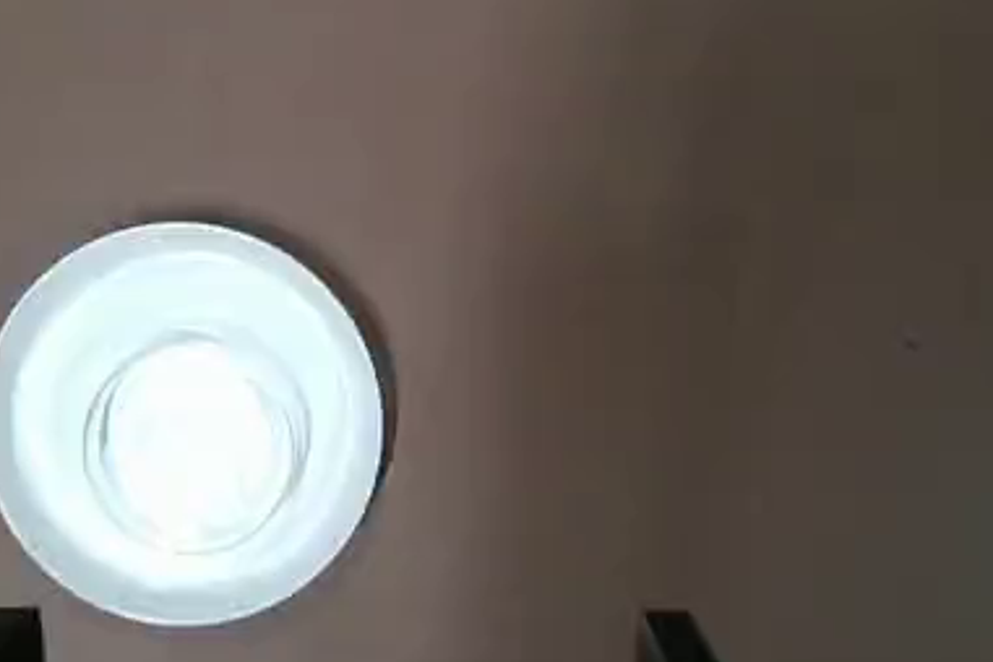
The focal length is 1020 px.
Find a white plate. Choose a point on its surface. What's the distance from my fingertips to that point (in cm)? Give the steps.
Where the fingertips would meet: at (347, 626), depth: about 15.6 cm
White plate: at (183, 413), depth: about 47.3 cm
Forward = object depth - fingertip depth = 47.3 - 15.6 = 31.7 cm
Right of the fingertips: about -9.3 cm
Down from the fingertips: about 0.3 cm
Straight-line distance = sqrt(forward^2 + right^2 + down^2) = sqrt(31.7^2 + (-9.3)^2 + 0.3^2) = 33.0 cm
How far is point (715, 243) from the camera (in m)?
0.47
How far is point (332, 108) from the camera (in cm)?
46.9
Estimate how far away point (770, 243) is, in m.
0.47
